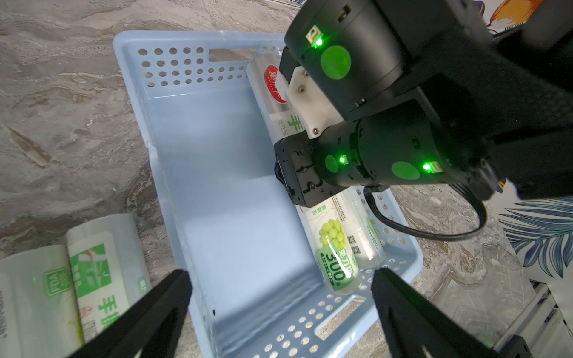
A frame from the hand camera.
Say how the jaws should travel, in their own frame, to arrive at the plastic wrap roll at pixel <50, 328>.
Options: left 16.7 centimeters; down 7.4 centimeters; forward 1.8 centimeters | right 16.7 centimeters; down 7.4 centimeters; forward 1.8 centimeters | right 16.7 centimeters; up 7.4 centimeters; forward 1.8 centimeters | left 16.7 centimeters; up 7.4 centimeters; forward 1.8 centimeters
left 16.7 centimeters; down 7.4 centimeters; forward 1.8 centimeters
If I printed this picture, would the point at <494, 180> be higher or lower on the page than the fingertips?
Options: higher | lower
higher
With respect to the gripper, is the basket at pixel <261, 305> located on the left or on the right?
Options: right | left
left
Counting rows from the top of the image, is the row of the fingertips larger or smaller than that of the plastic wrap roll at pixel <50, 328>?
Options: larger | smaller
smaller
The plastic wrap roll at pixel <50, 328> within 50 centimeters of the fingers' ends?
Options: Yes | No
Yes
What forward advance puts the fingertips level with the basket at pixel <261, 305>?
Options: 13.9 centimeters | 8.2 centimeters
8.2 centimeters
